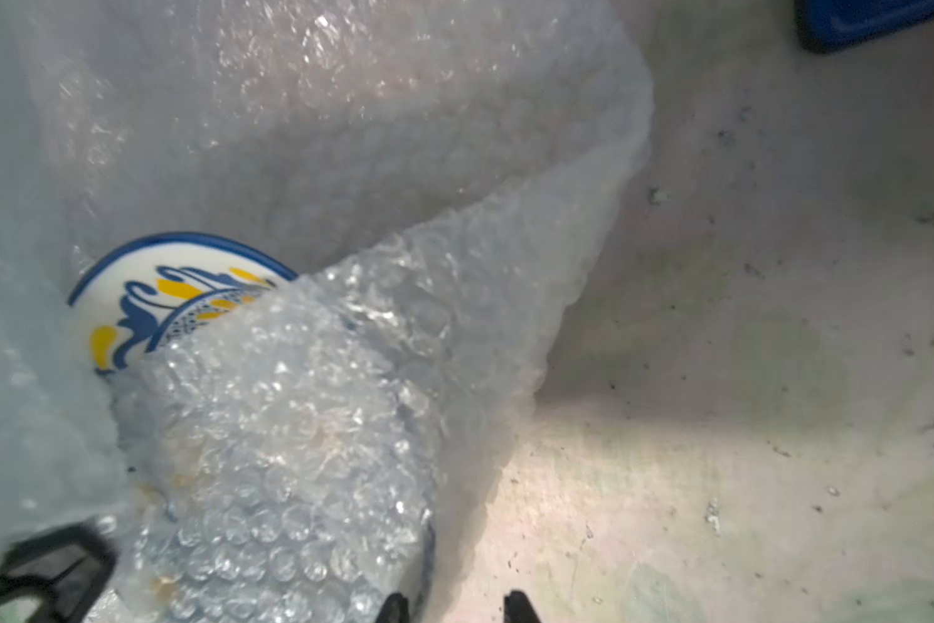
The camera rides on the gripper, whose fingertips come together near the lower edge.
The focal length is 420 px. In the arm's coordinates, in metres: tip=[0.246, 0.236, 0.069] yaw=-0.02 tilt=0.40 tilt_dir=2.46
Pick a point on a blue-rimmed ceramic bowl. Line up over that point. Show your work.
Blue-rimmed ceramic bowl: at (170, 280)
Spot straight below the gripper: (496, 482)
Offset right in the picture ≈ -0.084 m
Offset up in the picture ≈ 0.065 m
Picture right, in the arm's axes = (cos(yaw), sin(yaw)) = (cos(-0.02), sin(-0.02)) = (1.000, -0.020)
Picture up, in the arm's axes = (-sin(yaw), cos(yaw)) = (0.020, 1.000)
Move = offset right × picture right + offset up × picture up = -0.084 × (1.000, -0.020) + 0.065 × (0.020, 1.000) = (-0.083, 0.067) m
New position = tip + move = (0.246, 0.236) + (-0.083, 0.067) = (0.163, 0.303) m
Distance to move = √((-0.083)² + 0.067²) = 0.107 m
Lined up before the move (within 0.02 m)? 0.107 ≥ 0.02, so no
